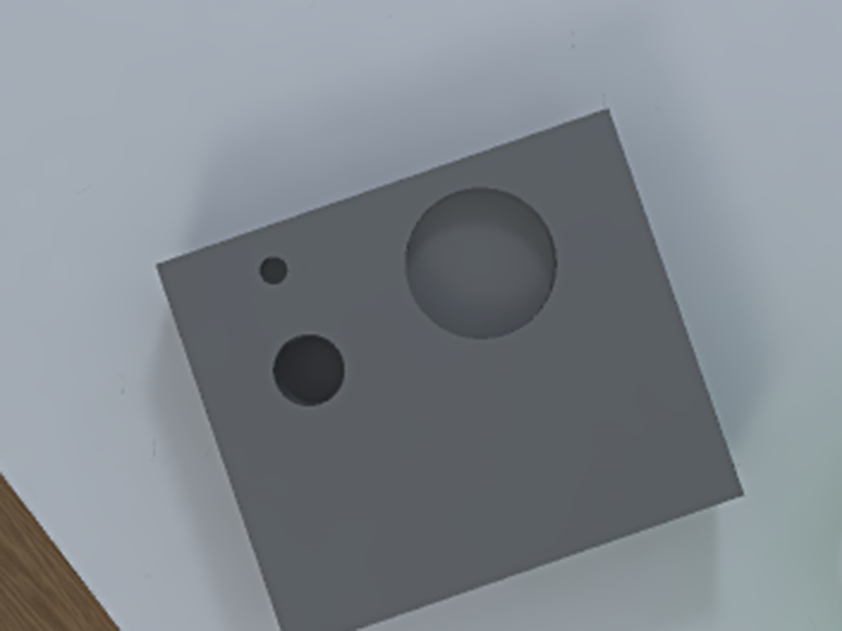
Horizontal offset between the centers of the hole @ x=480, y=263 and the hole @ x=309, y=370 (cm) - 7 centimeters
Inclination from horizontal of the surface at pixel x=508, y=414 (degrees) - 0 degrees
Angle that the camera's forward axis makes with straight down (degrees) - 2 degrees
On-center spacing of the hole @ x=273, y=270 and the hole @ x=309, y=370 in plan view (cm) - 4 centimeters
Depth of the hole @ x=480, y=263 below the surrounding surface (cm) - 1 centimeter
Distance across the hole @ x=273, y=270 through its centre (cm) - 1 centimeter
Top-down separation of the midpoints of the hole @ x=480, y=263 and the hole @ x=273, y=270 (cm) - 7 centimeters
